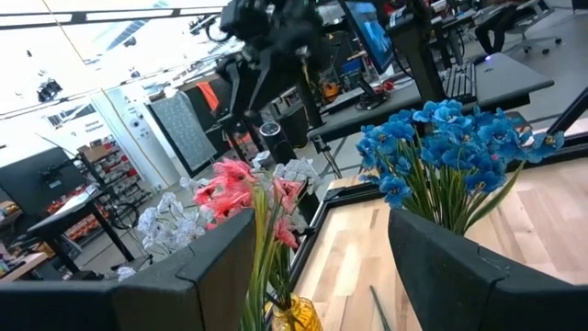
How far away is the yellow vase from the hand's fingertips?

40.5 cm

